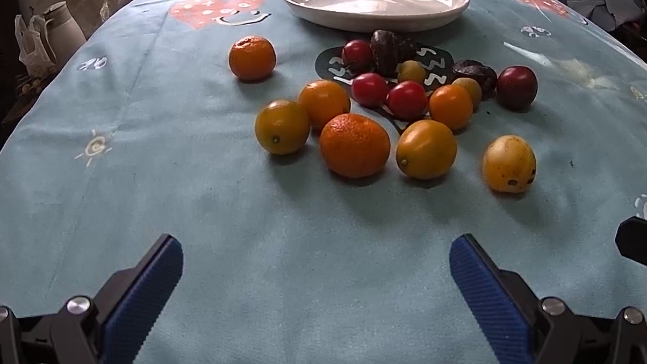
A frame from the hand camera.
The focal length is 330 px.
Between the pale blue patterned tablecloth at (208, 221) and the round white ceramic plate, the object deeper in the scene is the round white ceramic plate.
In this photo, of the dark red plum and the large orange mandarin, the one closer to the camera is the large orange mandarin.
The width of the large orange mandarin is four centimetres.
